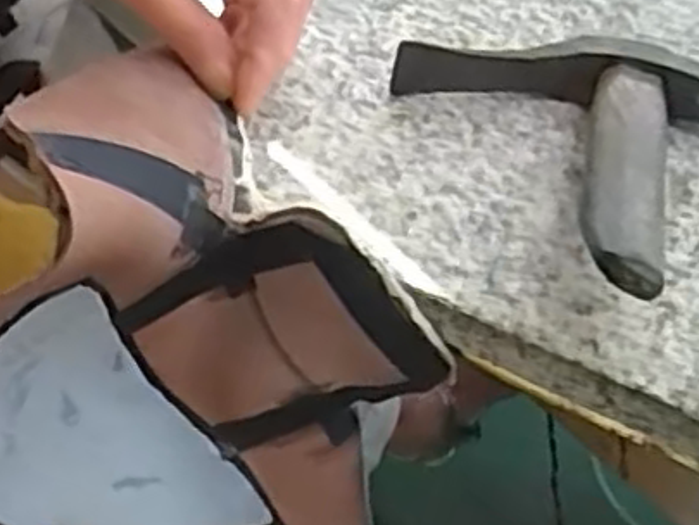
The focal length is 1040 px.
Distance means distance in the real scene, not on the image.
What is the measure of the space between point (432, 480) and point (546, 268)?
0.856m

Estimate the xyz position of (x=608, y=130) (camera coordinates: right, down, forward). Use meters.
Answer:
(0.084, -0.043, 0.369)

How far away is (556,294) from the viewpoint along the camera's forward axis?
34.3 centimetres

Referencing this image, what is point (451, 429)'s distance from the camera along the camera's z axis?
1038 millimetres

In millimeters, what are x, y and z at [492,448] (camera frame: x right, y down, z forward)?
(152, 203, 1163)

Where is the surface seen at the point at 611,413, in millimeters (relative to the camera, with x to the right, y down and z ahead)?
(78, 46, 330)

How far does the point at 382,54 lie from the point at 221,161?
109 mm

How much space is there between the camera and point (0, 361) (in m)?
0.329

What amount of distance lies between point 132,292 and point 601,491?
2.835 feet

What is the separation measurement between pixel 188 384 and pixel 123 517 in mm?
64

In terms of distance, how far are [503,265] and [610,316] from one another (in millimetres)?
36

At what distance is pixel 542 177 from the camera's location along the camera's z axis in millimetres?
384

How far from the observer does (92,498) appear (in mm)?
382

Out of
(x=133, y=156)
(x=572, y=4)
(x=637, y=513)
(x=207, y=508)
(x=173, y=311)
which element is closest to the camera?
(x=133, y=156)

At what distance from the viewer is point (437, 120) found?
39.9cm

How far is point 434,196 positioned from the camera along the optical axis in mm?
367

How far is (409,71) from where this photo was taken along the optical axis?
0.400 metres

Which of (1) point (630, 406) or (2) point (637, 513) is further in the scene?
(2) point (637, 513)

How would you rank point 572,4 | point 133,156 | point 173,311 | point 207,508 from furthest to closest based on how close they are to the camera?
point 572,4, point 207,508, point 173,311, point 133,156

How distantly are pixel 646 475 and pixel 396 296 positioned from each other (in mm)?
114

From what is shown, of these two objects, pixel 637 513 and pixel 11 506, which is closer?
pixel 11 506

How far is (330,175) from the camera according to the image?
1.209 feet
